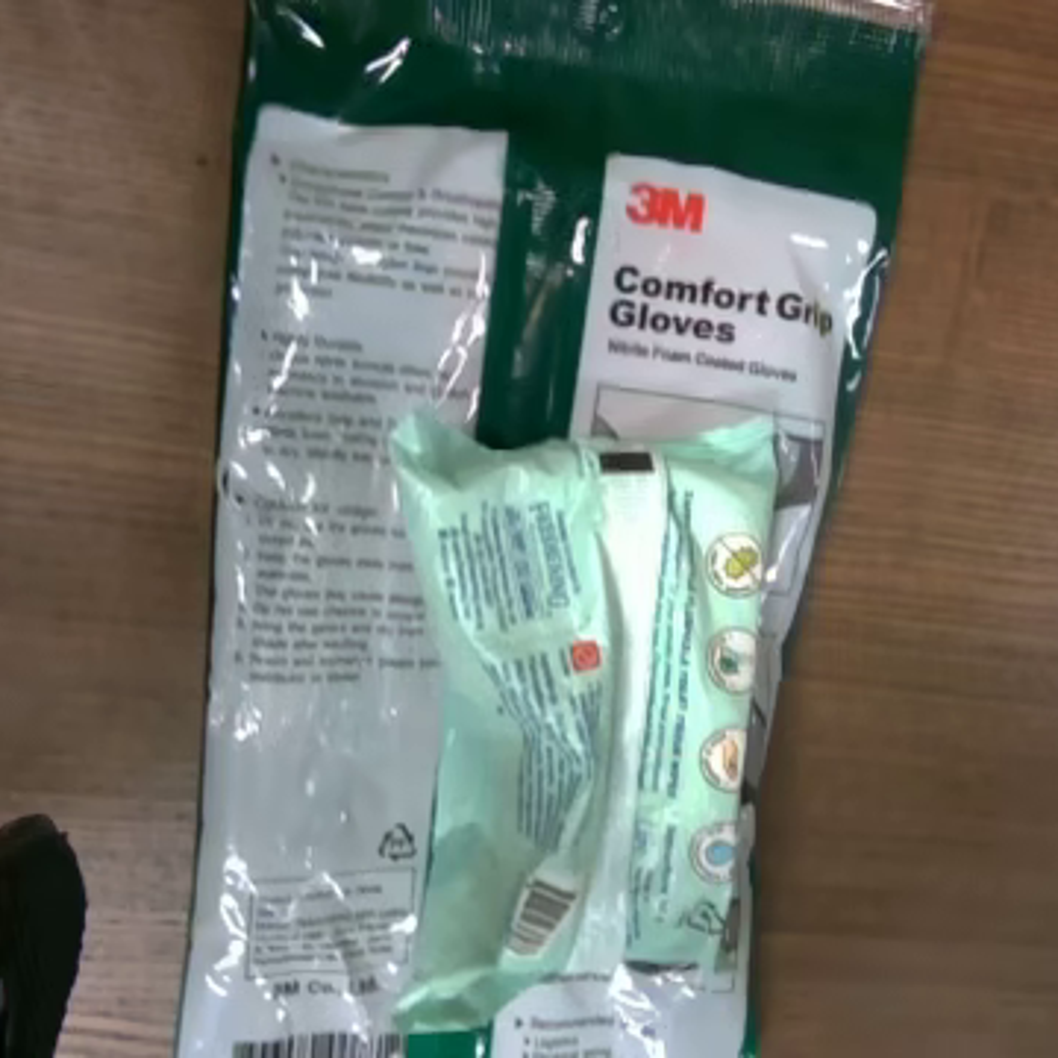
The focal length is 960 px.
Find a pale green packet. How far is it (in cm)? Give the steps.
Location: (583, 539)
Opposite edges: (584, 442), (584, 971)
Span in pixels = 971 - 442 = 529 px
Real span ≈ 10.8 cm
Depth = focal length · real span / span in pixels = 960 · 10.8 / 529 = 19.6 cm
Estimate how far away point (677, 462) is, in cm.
18.9
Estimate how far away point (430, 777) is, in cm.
20.1
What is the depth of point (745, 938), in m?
0.220
